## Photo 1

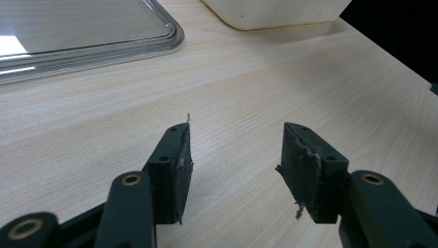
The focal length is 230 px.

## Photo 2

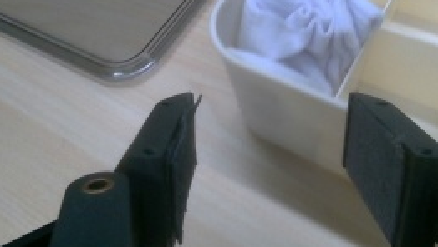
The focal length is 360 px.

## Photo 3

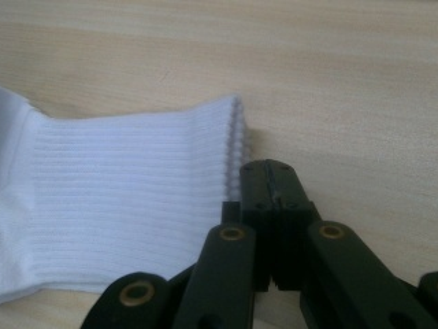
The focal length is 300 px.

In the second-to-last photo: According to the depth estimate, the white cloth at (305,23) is 6.0in from the camera.
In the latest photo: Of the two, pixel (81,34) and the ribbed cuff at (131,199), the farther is pixel (81,34).
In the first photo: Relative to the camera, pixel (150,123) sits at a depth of 5.6in.
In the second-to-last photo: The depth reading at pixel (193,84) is 9.1in.
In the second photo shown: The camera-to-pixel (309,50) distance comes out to 6.1in.
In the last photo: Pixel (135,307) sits 2.1in from the camera.
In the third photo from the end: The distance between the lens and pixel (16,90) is 4.9in.
